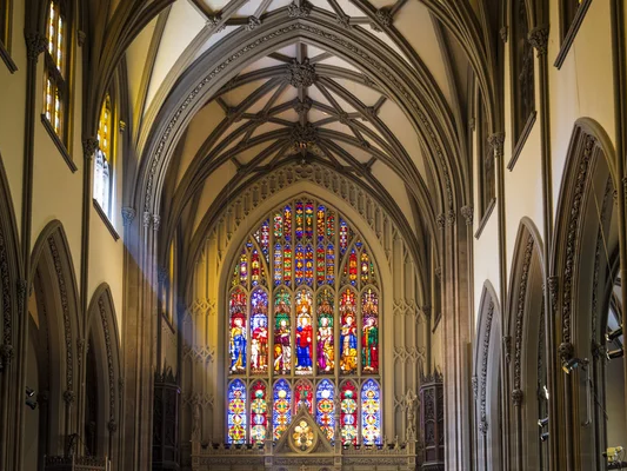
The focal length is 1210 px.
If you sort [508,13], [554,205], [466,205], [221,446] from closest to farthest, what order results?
[554,205], [508,13], [466,205], [221,446]

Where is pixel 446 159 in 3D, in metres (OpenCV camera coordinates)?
(3.06, -1.75, 27.80)

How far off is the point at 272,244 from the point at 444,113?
13.1 m

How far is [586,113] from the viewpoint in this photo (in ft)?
52.1

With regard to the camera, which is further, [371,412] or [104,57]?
[371,412]

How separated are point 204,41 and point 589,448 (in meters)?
14.3

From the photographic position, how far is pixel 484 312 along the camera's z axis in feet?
81.7

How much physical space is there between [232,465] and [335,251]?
780 centimetres

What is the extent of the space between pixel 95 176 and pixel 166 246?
28.0 ft

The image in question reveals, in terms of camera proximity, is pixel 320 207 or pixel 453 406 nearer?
pixel 453 406

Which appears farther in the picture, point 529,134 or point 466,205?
point 466,205

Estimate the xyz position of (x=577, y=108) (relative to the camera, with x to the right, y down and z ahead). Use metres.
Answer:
(3.59, -1.72, 16.49)

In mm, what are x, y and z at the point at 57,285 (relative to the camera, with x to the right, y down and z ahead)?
(-4608, 898, 21646)

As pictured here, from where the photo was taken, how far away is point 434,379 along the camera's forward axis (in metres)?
32.9

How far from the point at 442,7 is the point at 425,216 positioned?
11.0 m

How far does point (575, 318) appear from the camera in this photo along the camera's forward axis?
1761 cm

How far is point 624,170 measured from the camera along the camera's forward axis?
13.8 m

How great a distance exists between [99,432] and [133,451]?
1.35m

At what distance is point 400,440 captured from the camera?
3690 cm

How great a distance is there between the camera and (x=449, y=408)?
28109 millimetres

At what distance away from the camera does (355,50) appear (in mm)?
28682

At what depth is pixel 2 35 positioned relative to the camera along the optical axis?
18.0 m

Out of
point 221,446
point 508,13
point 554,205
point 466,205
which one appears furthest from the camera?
point 221,446
